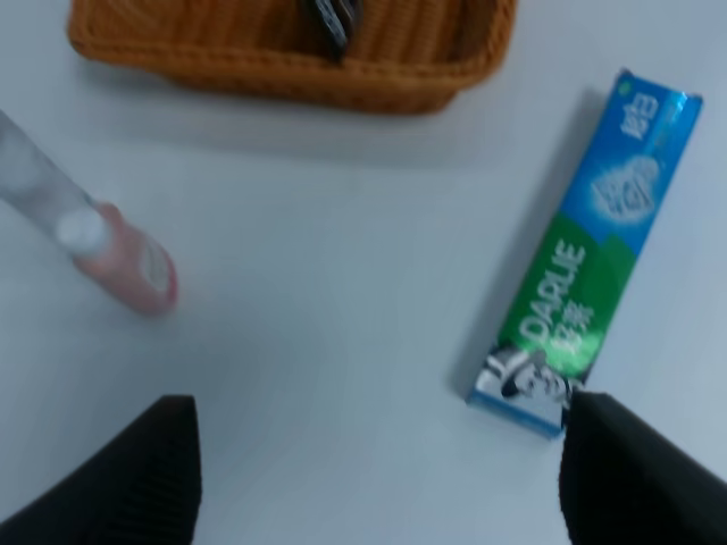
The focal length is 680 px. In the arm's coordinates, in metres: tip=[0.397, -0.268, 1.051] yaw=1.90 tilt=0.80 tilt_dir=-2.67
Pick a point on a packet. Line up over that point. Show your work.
Packet: pixel (333, 19)
Going straight down, the gripper lands at: (444, 530)
Error right in the picture ≈ -0.048 m
Error up in the picture ≈ 0.286 m
Picture right, in the arm's axes = (cos(yaw), sin(yaw)) = (cos(1.90), sin(1.90)) = (-0.323, 0.946)
Picture up, in the arm's axes = (-sin(yaw), cos(yaw)) = (-0.946, -0.323)
Move = error right × picture right + error up × picture up = -0.048 × (-0.323, 0.946) + 0.286 × (-0.946, -0.323) = (-0.255, -0.138) m
Target = tip + move = (0.397, -0.268) + (-0.255, -0.138) = (0.142, -0.406) m
Distance to move = √((-0.255)² + (-0.138)²) = 0.290 m
Lined up to begin with (within 0.02 m)? 0.290 ≥ 0.02, so no
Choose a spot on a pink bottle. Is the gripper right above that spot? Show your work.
Pink bottle: pixel (123, 263)
Going straight down, the gripper lands at: (444, 530)
Error right in the picture ≈ -0.168 m
Error up in the picture ≈ 0.138 m
Picture right, in the arm's axes = (cos(yaw), sin(yaw)) = (cos(1.90), sin(1.90)) = (-0.323, 0.946)
Picture up, in the arm's axes = (-sin(yaw), cos(yaw)) = (-0.946, -0.323)
Move = error right × picture right + error up × picture up = -0.168 × (-0.323, 0.946) + 0.138 × (-0.946, -0.323) = (-0.076, -0.204) m
Target = tip + move = (0.397, -0.268) + (-0.076, -0.204) = (0.321, -0.472) m
Distance to move = √((-0.076)² + (-0.204)²) = 0.218 m
Lined up (within 0.02 m)? 0.218 ≥ 0.02, so no
